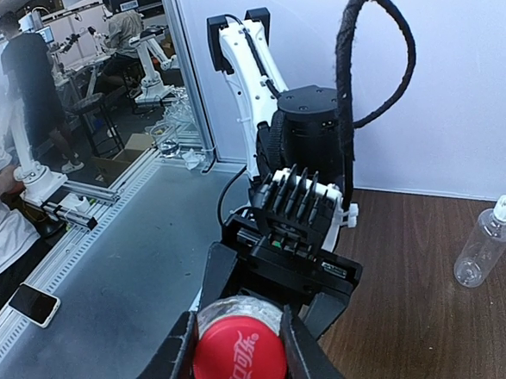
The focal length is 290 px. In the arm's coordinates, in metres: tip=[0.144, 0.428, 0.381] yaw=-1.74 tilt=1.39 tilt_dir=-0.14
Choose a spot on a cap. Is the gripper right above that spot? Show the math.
Cap: at (239, 346)
Where the gripper would land: (239, 327)
Offset right in the image ≈ 0.001 m
Offset up in the image ≈ -0.012 m
Image right, in the arm's axes = (cos(yaw), sin(yaw)) = (cos(-1.74), sin(-1.74)) = (-0.168, -0.986)
Image up, in the arm's axes = (-sin(yaw), cos(yaw)) = (0.986, -0.168)
Move = offset right × image right + offset up × image up = 0.001 × (-0.168, -0.986) + (-0.012) × (0.986, -0.168) = (-0.012, 0.001) m
New position = tip + move = (0.144, 0.428) + (-0.012, 0.001) = (0.132, 0.429) m
Distance to move = √((-0.012)² + 0.001²) = 0.012 m
Lined up (within 0.02 m)? 0.012 < 0.02, so yes
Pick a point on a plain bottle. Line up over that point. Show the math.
Plain bottle: at (485, 237)
Where the gripper would land: (239, 327)
Offset right in the image ≈ 0.344 m
Offset up in the image ≈ 0.164 m
Image right, in the arm's axes = (cos(yaw), sin(yaw)) = (cos(-1.74), sin(-1.74)) = (-0.168, -0.986)
Image up, in the arm's axes = (-sin(yaw), cos(yaw)) = (0.986, -0.168)
Move = offset right × image right + offset up × image up = 0.344 × (-0.168, -0.986) + 0.164 × (0.986, -0.168) = (0.104, -0.367) m
New position = tip + move = (0.144, 0.428) + (0.104, -0.367) = (0.248, 0.061) m
Distance to move = √(0.104² + (-0.367)²) = 0.381 m
Lined up already (within 0.02 m)? 0.381 ≥ 0.02, so no
